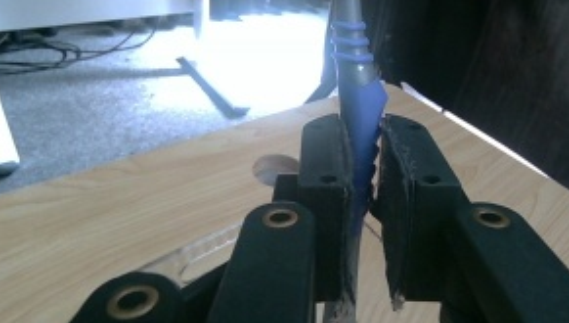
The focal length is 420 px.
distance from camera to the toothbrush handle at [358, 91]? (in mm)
Close to 97 mm.
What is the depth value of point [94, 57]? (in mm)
Estimated at 1665 mm.
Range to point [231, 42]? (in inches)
77.1 in or so.
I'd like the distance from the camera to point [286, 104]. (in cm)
Roughly 157.3 cm from the viewpoint.
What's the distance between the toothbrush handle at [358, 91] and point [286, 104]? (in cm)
I'd say 148.9 cm.
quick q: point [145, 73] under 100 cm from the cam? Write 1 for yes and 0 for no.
0
